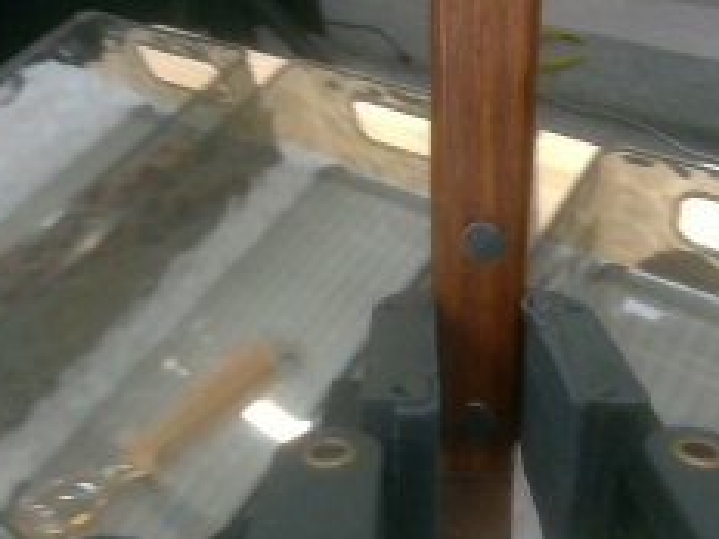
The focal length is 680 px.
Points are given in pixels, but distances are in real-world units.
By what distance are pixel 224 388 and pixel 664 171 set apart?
22.3 centimetres

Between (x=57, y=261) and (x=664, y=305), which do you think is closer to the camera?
(x=664, y=305)

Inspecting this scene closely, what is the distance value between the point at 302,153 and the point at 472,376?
0.356 m

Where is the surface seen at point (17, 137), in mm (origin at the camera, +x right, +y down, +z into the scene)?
(-223, -86, 465)

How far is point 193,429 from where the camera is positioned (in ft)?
1.066

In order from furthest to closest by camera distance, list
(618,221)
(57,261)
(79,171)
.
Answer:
(79,171) → (57,261) → (618,221)

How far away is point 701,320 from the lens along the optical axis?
30.3 cm

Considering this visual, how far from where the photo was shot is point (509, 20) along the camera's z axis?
0.260ft

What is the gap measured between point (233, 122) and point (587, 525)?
35.1 centimetres

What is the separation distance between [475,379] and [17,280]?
0.298 metres

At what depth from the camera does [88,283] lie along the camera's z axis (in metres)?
0.326

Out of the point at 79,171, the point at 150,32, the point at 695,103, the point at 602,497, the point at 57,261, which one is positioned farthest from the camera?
the point at 695,103

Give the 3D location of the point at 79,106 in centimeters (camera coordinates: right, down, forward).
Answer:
(-19.4, -11.3, 49.2)

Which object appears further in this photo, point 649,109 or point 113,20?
point 649,109

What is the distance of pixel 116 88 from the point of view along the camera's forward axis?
0.511m

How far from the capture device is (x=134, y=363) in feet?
1.183

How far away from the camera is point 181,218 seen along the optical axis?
360mm

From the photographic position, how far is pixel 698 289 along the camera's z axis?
1.017 ft

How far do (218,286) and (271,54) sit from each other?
13.6 cm

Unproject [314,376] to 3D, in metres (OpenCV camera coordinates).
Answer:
(-0.021, 0.053, 0.332)

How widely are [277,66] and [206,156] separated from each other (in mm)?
65

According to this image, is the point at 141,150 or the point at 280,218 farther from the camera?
the point at 280,218

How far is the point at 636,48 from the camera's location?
1.623 meters
